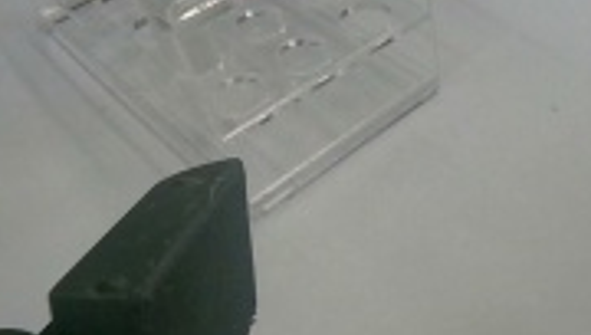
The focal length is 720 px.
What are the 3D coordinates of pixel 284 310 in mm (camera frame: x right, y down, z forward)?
(-2, 39, 198)

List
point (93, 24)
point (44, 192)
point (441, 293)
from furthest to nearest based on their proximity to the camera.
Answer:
point (93, 24)
point (44, 192)
point (441, 293)

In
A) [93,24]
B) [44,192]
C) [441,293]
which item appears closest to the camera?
[441,293]

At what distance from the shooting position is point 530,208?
20.2 centimetres

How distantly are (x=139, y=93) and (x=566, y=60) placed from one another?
15.5cm

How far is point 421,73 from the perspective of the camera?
0.826ft

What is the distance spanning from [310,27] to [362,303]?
0.301 ft

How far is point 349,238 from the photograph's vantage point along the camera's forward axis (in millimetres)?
211

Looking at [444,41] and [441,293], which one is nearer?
[441,293]

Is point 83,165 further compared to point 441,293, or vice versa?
point 83,165

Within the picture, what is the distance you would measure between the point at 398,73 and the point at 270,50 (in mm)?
50

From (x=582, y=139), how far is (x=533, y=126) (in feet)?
0.06

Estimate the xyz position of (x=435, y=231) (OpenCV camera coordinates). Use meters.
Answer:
(0.041, 0.019, 0.204)

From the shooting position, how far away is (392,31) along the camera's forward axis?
220 mm

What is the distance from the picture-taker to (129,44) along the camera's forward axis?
30.2 cm

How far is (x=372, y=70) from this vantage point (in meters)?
0.26

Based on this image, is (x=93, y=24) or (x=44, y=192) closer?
(x=44, y=192)

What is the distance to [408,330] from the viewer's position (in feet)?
0.60

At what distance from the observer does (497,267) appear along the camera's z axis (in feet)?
0.63

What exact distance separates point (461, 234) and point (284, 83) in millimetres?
69

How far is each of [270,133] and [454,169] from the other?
0.209ft

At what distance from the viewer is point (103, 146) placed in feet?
0.86

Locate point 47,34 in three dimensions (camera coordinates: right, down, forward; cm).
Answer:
(-9.9, -5.4, 32.1)
